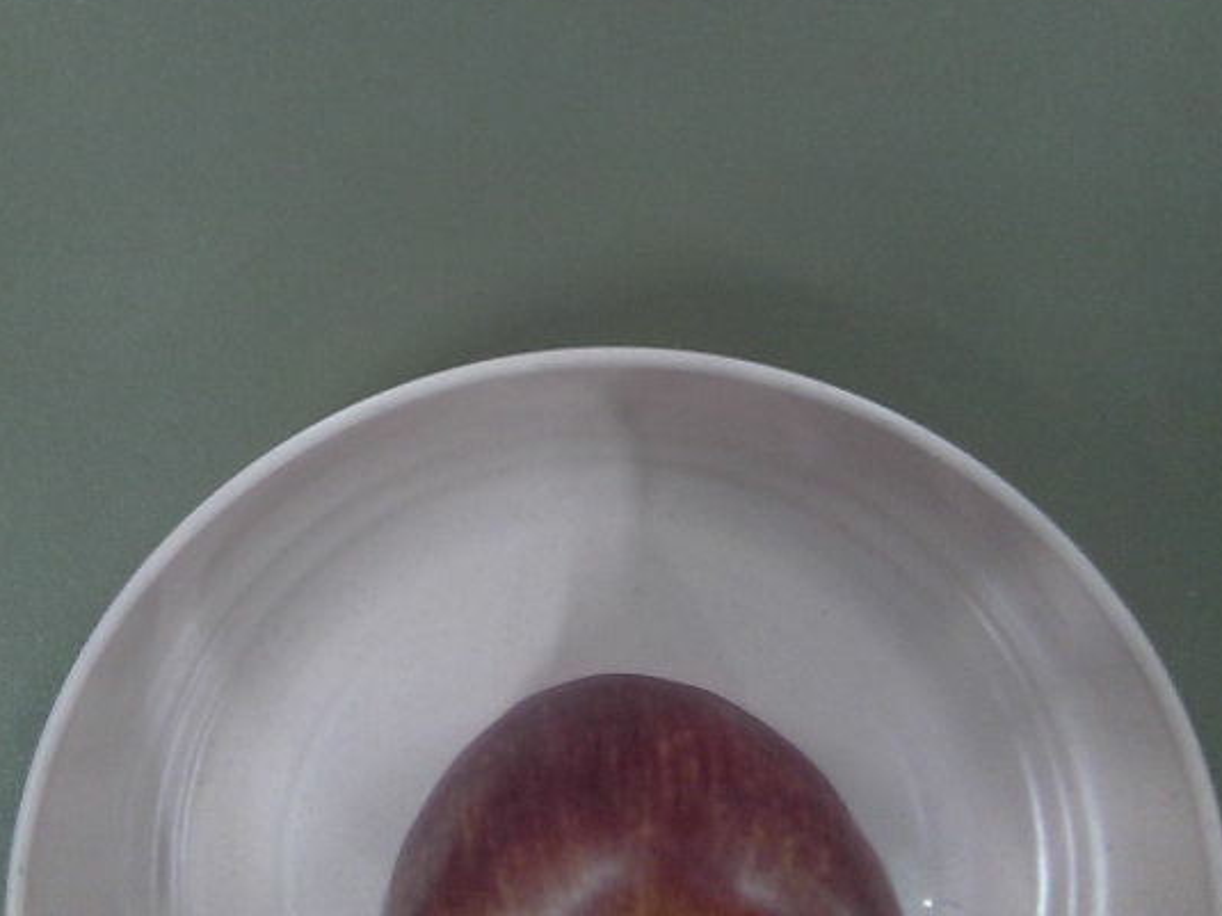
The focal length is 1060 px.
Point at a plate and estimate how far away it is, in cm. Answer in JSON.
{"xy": [512, 526], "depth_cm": 19.1}
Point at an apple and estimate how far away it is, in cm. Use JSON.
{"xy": [620, 796], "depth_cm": 15.2}
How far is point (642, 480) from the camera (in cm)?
18.9
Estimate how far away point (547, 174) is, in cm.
19.7
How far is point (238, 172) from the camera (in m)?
0.198
